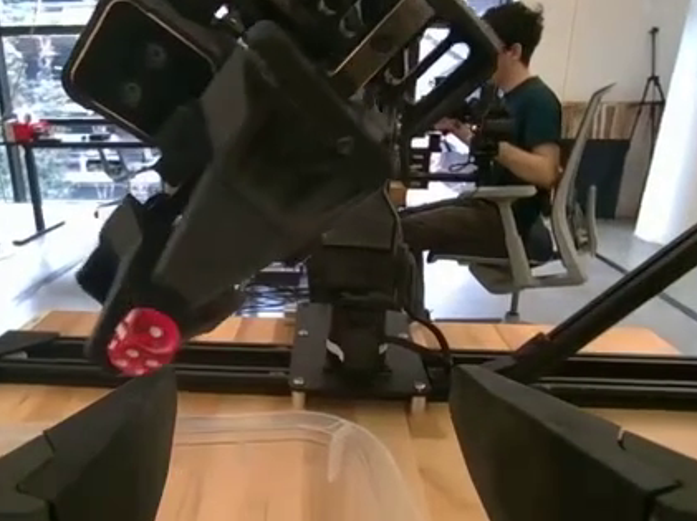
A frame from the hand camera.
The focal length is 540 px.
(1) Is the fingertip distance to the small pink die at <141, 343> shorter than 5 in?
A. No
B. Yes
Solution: B
